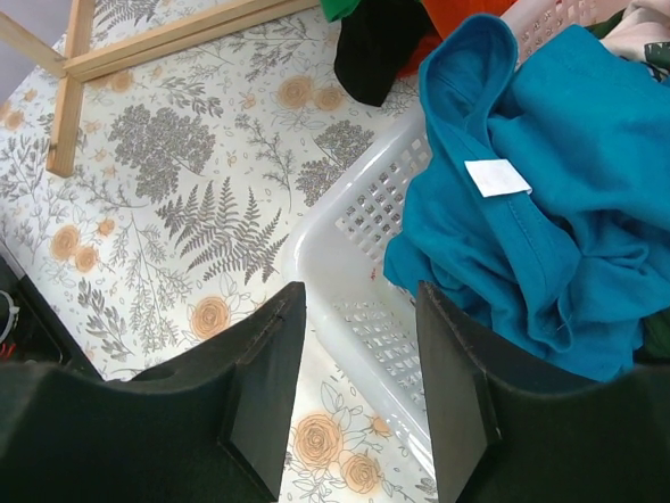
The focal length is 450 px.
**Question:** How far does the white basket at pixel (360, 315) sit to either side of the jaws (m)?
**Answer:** Left: 0.002 m.

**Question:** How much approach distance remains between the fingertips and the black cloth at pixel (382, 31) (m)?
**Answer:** 0.321 m.

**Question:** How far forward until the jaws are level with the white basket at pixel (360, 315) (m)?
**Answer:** 0.071 m.

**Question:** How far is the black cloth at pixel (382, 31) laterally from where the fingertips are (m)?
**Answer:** Right: 0.017 m.

